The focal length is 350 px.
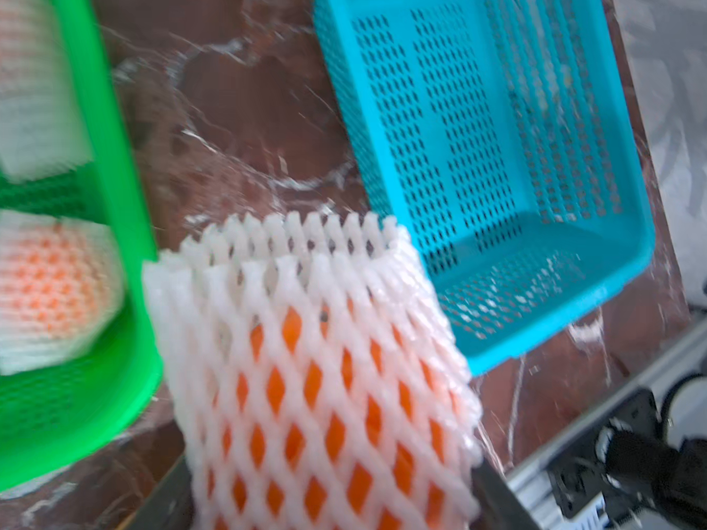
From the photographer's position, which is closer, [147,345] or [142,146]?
[147,345]

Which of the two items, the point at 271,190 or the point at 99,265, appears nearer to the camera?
the point at 99,265

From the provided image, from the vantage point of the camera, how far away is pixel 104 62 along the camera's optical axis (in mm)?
176

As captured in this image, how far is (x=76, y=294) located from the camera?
19.9 cm

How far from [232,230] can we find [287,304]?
0.75 inches

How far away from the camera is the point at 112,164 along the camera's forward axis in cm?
17.7

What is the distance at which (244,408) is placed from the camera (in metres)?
0.067

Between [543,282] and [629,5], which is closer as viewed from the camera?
[543,282]

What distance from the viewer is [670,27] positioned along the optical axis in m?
0.524

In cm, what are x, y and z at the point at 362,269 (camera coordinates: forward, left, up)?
(7.6, -0.2, -0.1)

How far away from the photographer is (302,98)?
32.2 centimetres

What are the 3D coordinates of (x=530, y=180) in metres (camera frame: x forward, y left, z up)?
(0.412, -0.201, 0.092)

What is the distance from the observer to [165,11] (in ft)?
0.901

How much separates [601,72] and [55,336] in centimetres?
47.5

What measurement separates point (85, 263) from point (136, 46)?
177 mm

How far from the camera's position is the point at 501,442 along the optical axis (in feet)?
1.361

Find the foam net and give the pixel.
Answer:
(301, 263)

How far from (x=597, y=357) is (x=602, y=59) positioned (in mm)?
339
